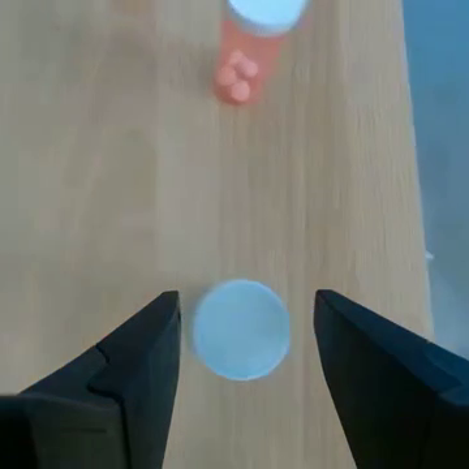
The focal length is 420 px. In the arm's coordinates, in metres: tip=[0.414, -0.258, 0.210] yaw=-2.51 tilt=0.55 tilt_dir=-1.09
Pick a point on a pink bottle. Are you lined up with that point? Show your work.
Pink bottle: pixel (259, 20)
Spot straight below the gripper: (225, 309)
Error right in the image ~ 0.003 m
Error up in the image ~ 0.085 m
Image right, in the arm's axes = (cos(yaw), sin(yaw)) = (cos(-2.51), sin(-2.51)) = (-0.807, -0.590)
Image up, in the arm's axes = (-sin(yaw), cos(yaw)) = (0.590, -0.807)
Move = error right * image right + error up * image up = 0.003 * (-0.807, -0.590) + 0.085 * (0.590, -0.807) = (0.048, -0.070) m
Goal = tip + move = (0.414, -0.258) + (0.048, -0.070) = (0.462, -0.328) m
Distance to move = sqrt(0.048**2 + (-0.070)**2) = 0.085 m
Lined up (within 0.02 m)? 0.085 >= 0.02, so no
